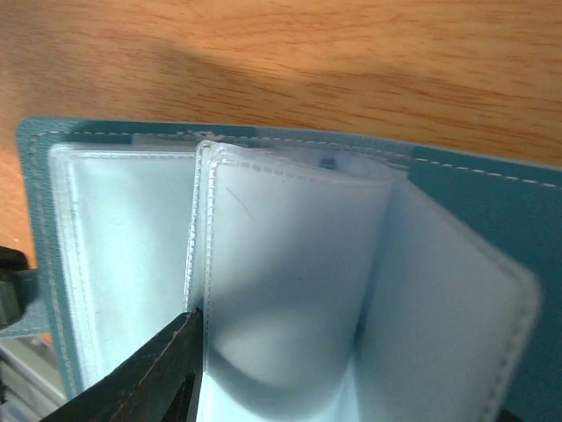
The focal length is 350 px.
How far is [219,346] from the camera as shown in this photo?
8.6 centimetres

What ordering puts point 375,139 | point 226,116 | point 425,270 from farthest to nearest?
1. point 226,116
2. point 375,139
3. point 425,270

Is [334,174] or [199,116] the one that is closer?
[334,174]

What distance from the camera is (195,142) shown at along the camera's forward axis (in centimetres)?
8.8

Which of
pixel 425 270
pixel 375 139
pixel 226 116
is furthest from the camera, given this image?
pixel 226 116

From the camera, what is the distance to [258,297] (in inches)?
3.06

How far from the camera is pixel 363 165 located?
3.32 inches

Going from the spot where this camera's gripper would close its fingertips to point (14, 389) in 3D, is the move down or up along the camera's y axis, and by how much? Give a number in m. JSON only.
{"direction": "down", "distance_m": 0.104}

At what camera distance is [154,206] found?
8.4 centimetres

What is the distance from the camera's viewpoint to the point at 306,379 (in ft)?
0.273

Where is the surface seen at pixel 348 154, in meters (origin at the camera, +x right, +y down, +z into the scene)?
(0.018, -0.014, 0.087)

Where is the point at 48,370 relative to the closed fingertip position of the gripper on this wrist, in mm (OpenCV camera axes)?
(-159, 77, 139)

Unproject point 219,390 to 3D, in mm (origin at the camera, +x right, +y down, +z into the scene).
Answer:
(-15, 48, 91)

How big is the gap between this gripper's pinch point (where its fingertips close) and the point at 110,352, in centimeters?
4.9

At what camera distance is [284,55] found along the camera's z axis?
0.093m

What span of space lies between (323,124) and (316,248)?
3.8cm

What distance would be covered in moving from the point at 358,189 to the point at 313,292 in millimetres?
24

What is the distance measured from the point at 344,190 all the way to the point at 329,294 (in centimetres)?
2.4

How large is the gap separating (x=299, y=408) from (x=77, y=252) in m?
0.069

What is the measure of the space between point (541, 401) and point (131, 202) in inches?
4.36

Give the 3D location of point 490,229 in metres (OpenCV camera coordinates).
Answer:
(0.048, 0.005, 0.077)

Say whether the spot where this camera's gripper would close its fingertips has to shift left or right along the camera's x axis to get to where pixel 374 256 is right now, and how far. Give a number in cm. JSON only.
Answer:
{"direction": "right", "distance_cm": 2.1}

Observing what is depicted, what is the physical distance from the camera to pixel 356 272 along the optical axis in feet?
0.249

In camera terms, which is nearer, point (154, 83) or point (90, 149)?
point (90, 149)

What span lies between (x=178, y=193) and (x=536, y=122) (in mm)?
80

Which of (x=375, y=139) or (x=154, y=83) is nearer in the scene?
(x=375, y=139)

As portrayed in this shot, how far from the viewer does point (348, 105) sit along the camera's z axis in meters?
0.089
